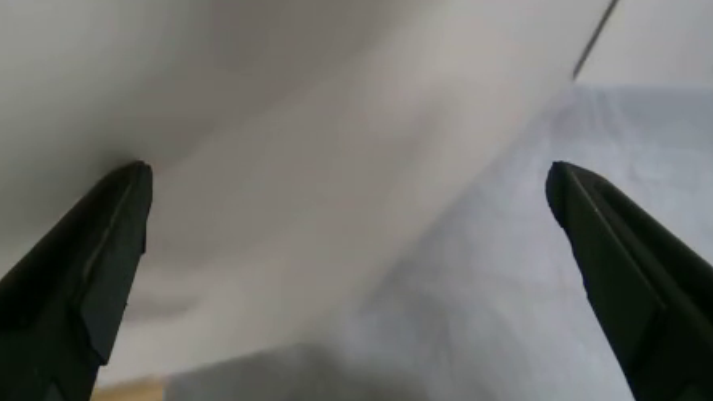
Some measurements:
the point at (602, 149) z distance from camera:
0.69 meters
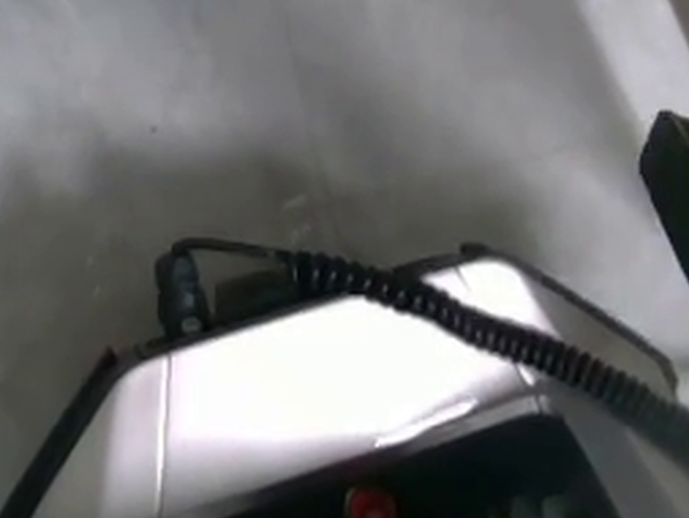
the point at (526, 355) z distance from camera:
0.53 meters
